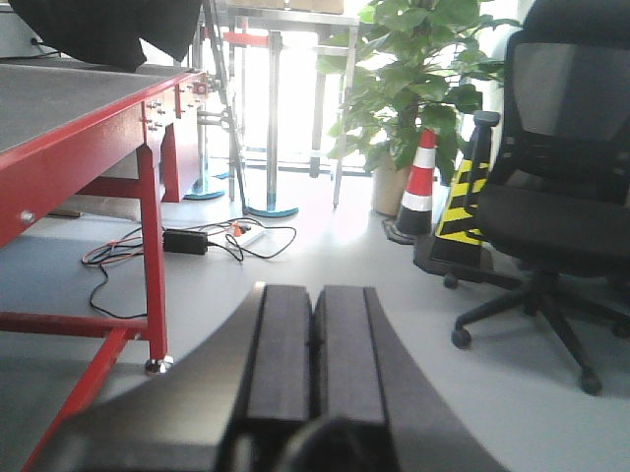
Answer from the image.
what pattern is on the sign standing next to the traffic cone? yellow and black diagonal stripes
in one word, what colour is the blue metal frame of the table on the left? red
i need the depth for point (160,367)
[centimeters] 139 cm
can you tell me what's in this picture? a gripper's dark jaws point into a bright room with a red-framed table on the left, cables on the floor, and a traffic cone, a leafy plant and a black office chair on the right.
